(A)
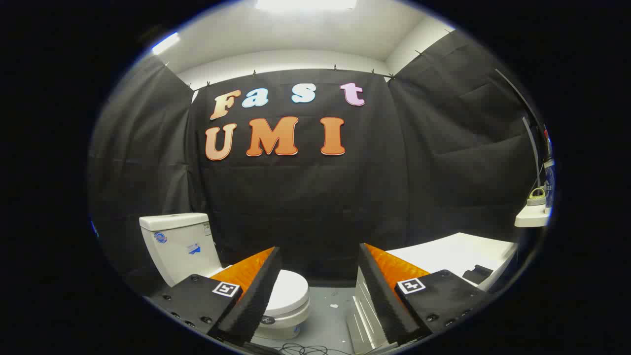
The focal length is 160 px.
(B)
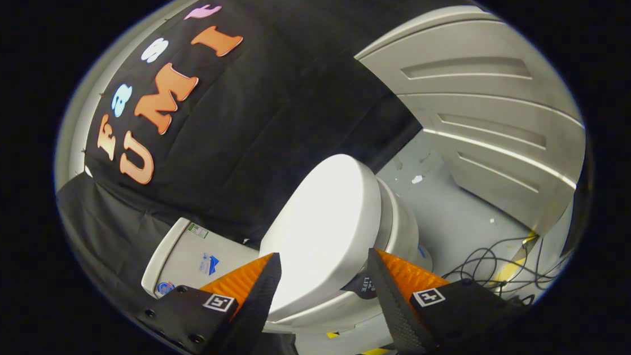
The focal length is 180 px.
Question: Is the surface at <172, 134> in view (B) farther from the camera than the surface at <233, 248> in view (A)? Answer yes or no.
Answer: No

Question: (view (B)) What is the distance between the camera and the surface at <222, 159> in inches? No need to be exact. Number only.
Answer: 39

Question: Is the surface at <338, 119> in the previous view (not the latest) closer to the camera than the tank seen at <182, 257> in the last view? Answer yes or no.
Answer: No

